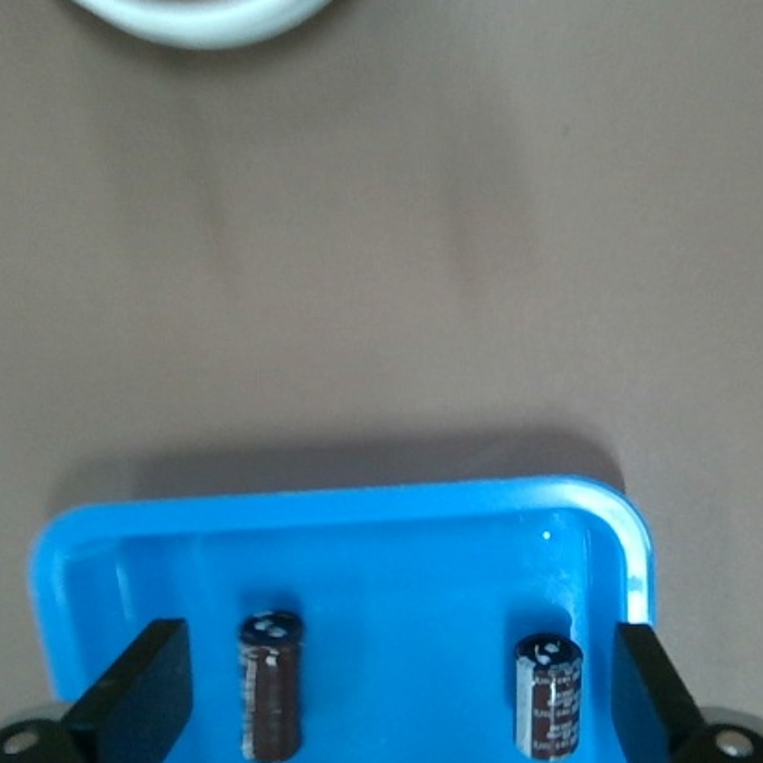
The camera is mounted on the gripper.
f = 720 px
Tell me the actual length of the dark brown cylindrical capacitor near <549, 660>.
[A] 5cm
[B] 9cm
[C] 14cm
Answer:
A
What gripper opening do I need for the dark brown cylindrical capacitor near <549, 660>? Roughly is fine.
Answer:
3cm.
